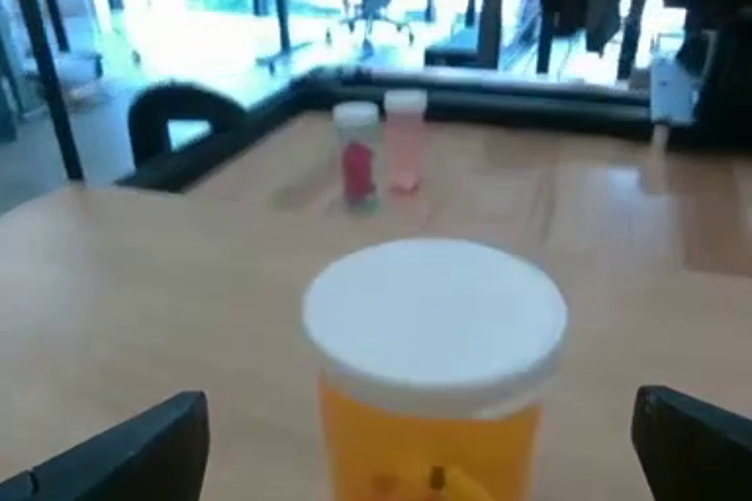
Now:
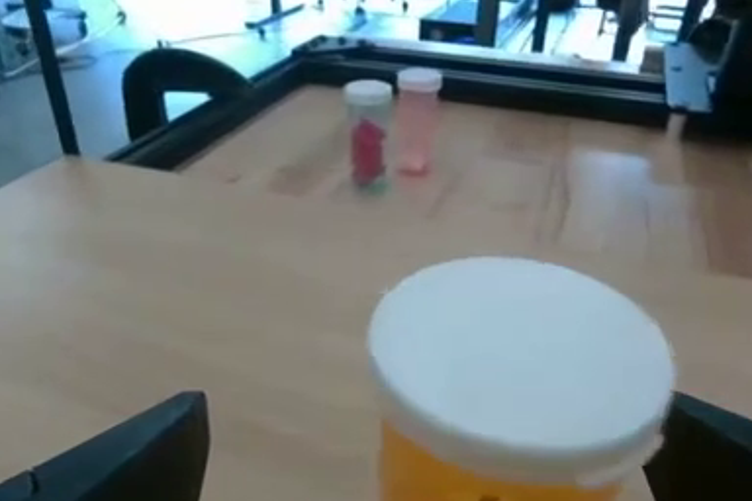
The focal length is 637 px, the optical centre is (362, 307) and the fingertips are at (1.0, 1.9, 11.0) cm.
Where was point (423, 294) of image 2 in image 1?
[360, 270]
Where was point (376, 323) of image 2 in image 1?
[312, 294]
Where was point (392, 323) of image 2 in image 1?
[328, 294]
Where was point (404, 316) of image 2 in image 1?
[339, 288]
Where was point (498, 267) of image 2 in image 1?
[429, 247]
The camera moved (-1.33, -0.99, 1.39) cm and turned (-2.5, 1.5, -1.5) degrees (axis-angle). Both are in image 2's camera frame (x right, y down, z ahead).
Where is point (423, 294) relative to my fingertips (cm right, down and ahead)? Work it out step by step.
Same point in image 1: (360, 270)
Lens distortion: small
Corrected for the turn = (360, 270) rotated by (2.5, -1.5, 1.5) degrees = (345, 242)
Parallax in x = 345 - 423 = -78 px
Pixels from centre = 345 - 362 = -17 px
Depth = (focal length × move right - pixels from centre × move ahead) / parallax = (637 × (-1.33) - (-17) × 1.39) / (-78) = (-847.21 - (-23.63)) / (-78) = -823.58 / (-78) = 10.6 cm
Right of the camera = (x - centre x) × depth / focal length = (423 - 362) × 10.6 / 637 = 1.0 cm
Down from the camera = (y - centre y) × depth / focal length = (294 - 307) × 10.6 / 637 = -0.2 cm
From the fingertips = (right, down, depth) - fingertips = (1.0, -0.2, 10.6) - (1.0, 1.9, 11.0) = (0.0, -2.1, -0.4) cm
If I closed now, would that point be between the fingertips? no
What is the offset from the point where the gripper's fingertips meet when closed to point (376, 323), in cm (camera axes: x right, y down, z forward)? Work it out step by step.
Same point in image 1: (312, 294)
Lens distortion: small
Corrected for the turn = (312, 294) rotated by (2.5, -1.5, 1.5) degrees = (296, 265)
Parallax in x = 296 - 376 = -80 px
Pixels from centre = 296 - 362 = -66 px
Depth = (focal length × move right - pixels from centre × move ahead) / parallax = (637 × (-1.33) - (-66) × 1.39) / (-80) = (-847.21 - (-91.74)) / (-80) = -755.47 / (-80) = 9.4 cm
Right of the camera = (x - centre x) × depth / focal length = (376 - 362) × 9.4 / 637 = 0.2 cm
Down from the camera = (y - centre y) × depth / focal length = (323 - 307) × 9.4 / 637 = 0.2 cm
From the fingertips = (right, down, depth) - fingertips = (0.2, 0.2, 9.4) - (1.0, 1.9, 11.0) = (-0.8, -1.7, -1.6) cm
If I closed now, would that point be between the fingertips? no
